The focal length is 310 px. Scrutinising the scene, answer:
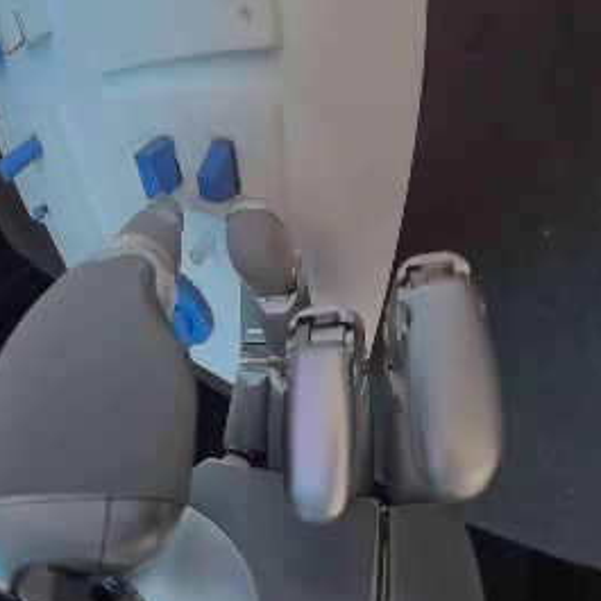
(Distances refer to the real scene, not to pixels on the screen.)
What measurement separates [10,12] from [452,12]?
23.0cm

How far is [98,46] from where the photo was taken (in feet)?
0.362

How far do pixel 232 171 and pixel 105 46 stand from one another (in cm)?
8.7

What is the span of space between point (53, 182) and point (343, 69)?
0.825ft

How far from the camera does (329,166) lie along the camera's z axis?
123mm

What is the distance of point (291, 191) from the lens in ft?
0.449

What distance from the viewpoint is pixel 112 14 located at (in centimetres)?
9.8

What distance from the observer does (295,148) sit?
123mm

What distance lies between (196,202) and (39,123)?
16.0 centimetres

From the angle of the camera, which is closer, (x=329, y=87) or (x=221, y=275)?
(x=329, y=87)

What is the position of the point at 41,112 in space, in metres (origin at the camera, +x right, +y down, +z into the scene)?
(-0.188, -0.118, 0.156)

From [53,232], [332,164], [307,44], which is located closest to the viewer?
[307,44]

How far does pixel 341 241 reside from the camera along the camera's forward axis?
0.471 ft

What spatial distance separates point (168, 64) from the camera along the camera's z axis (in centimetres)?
11.6

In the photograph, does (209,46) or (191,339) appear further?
(191,339)

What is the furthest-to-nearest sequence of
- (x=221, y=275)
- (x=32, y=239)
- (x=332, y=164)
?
(x=32, y=239) → (x=221, y=275) → (x=332, y=164)

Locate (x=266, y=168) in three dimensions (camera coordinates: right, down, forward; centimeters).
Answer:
(-1.3, -4.5, 12.7)

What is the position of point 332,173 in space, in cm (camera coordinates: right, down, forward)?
(1.4, -4.2, 12.5)

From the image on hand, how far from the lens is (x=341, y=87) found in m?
0.103

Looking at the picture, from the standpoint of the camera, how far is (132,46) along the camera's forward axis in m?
0.106

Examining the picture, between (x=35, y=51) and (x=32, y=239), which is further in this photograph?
(x=32, y=239)

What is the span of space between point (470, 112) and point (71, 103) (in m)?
0.226

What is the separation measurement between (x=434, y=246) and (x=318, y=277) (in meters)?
0.059
